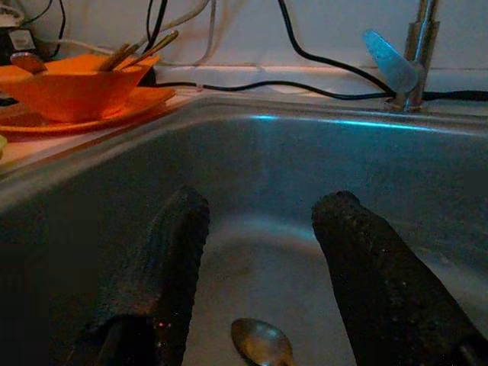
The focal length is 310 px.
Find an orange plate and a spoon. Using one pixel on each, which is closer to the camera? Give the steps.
Orange plate: pixel (145, 104), depth ≈ 37.2 cm
Spoon: pixel (263, 342), depth ≈ 29.1 cm
Comparison: 29.1 < 37.2
Closer to the camera: spoon
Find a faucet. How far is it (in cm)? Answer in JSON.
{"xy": [412, 53], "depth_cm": 31.3}
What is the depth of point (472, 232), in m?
0.305
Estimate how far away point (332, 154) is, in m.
0.344
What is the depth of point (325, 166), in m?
0.351
